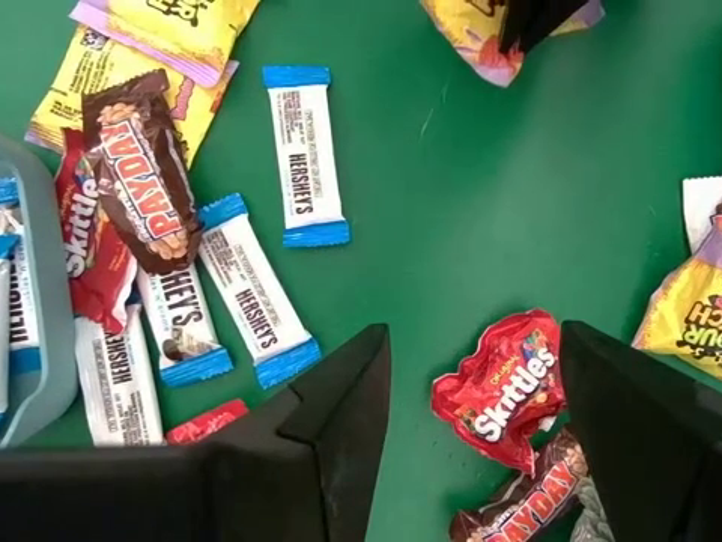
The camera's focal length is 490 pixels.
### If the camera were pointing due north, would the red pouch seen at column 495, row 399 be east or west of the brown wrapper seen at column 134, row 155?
east

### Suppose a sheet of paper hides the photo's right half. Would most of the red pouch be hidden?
yes

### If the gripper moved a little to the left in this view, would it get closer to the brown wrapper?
yes

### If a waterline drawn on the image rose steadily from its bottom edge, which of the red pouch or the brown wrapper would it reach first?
the red pouch

